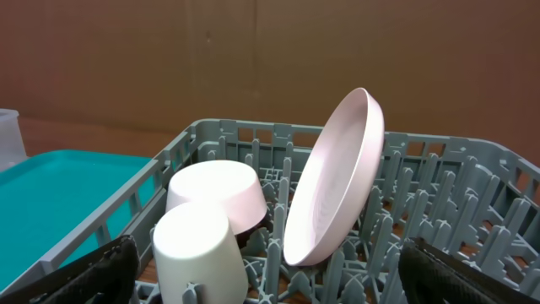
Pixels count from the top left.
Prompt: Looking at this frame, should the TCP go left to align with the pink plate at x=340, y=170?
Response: no

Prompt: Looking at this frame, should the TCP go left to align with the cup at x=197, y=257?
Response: yes

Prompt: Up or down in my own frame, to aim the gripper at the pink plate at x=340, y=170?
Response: It's down in the gripper's frame.

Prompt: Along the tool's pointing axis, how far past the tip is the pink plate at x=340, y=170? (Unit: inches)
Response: Estimated 8.0 in.

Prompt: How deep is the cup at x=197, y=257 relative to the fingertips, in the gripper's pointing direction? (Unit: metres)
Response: Roughly 0.070 m.

